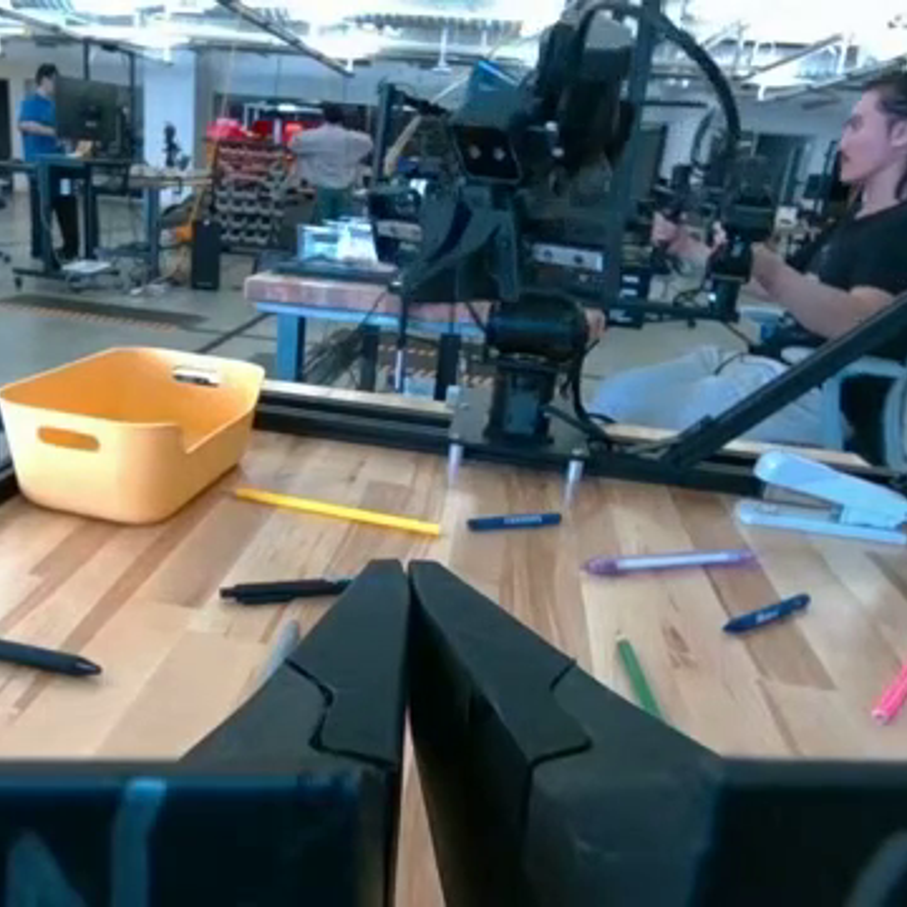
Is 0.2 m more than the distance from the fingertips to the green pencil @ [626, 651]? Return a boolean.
false
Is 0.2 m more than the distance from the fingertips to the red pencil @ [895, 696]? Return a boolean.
false
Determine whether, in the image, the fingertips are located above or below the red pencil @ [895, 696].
above
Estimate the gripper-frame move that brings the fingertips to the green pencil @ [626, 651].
right: 0.150 m, down: 0.205 m and forward: 0.303 m
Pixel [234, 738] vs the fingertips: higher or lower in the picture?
lower
